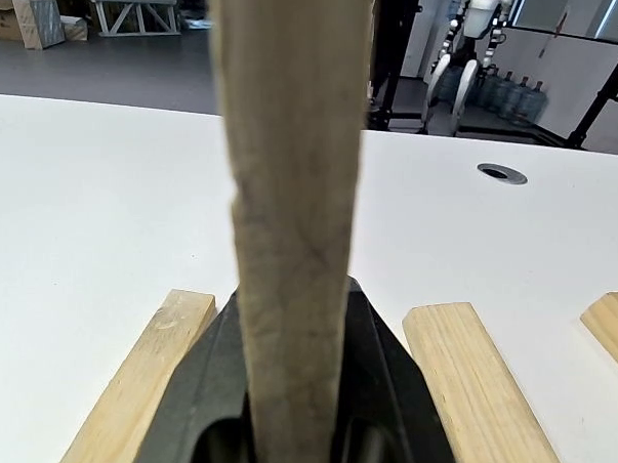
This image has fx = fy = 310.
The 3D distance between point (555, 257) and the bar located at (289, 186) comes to thirty-one centimetres.
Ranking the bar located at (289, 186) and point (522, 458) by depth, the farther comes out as point (522, 458).
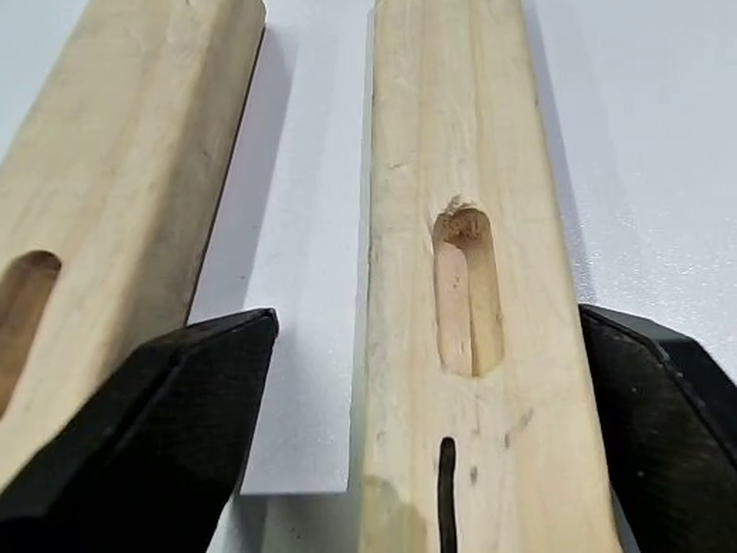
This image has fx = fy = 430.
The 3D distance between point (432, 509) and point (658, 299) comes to seven centimetres.
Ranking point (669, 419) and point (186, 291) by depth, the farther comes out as point (186, 291).
